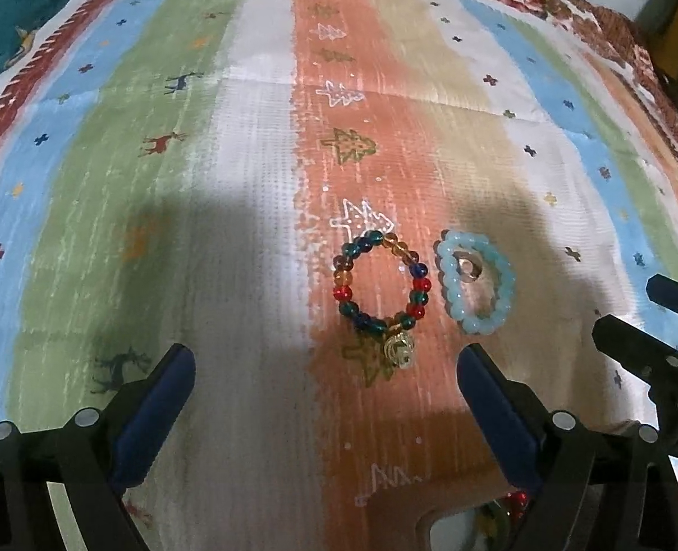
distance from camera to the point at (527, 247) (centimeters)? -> 24.2 cm
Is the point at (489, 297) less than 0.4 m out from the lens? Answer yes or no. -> yes
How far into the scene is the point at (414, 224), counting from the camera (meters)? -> 0.229 m
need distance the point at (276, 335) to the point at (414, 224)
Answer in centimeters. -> 11.8 cm
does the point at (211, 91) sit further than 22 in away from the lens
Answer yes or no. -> no
